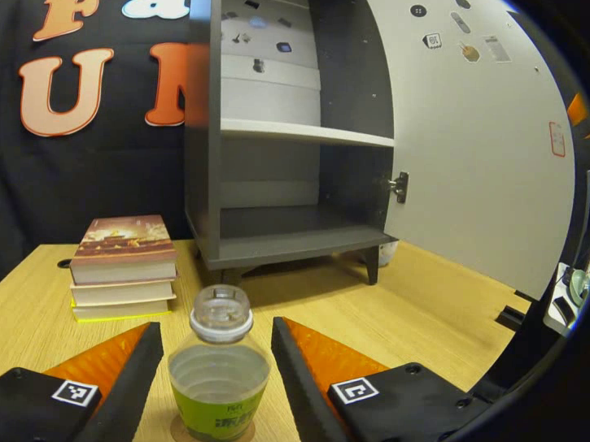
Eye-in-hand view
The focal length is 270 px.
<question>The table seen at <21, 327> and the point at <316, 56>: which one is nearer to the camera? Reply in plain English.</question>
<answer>The nearer one is the table seen at <21, 327>.</answer>
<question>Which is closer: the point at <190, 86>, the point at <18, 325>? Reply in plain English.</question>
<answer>The point at <18, 325> is the nearer one.</answer>
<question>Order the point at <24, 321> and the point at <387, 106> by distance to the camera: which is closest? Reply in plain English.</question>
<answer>Going with the point at <24, 321>.</answer>
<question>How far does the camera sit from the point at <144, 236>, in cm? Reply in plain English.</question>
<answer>The point at <144, 236> sits about 42.3 centimetres away.</answer>
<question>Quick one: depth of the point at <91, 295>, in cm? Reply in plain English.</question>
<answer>It's 30.2 centimetres away.</answer>
